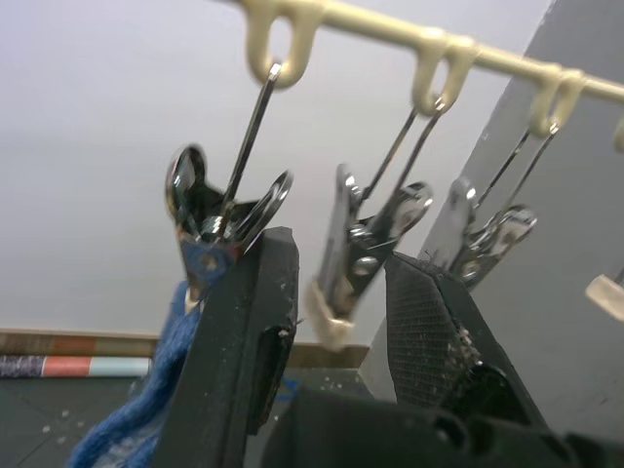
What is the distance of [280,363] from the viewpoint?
6.6cm

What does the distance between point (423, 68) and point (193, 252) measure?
0.10 meters

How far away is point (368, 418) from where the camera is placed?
0.04 m

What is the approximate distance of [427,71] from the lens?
13.4 centimetres

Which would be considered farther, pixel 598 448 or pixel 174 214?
pixel 174 214

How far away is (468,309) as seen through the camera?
73 millimetres

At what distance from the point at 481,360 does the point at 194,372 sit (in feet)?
0.15

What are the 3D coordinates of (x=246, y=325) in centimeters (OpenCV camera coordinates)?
(-1.2, 1.5, 6.4)

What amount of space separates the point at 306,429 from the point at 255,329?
23 mm

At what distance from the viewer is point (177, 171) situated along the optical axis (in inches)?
3.53

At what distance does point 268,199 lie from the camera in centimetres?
8.8

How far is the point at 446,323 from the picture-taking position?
70 millimetres

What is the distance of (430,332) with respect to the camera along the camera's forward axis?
73mm

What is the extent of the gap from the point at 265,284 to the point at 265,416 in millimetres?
23

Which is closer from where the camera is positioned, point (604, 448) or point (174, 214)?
point (604, 448)

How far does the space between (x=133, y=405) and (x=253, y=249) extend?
4.6 centimetres

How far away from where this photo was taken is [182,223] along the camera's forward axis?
0.276 feet

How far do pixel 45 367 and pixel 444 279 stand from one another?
3.449ft

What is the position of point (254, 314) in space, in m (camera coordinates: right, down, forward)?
(-0.010, 0.014, 0.066)

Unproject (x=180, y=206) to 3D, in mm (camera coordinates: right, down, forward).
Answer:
(-30, -6, 86)

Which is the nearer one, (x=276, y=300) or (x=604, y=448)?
(x=604, y=448)
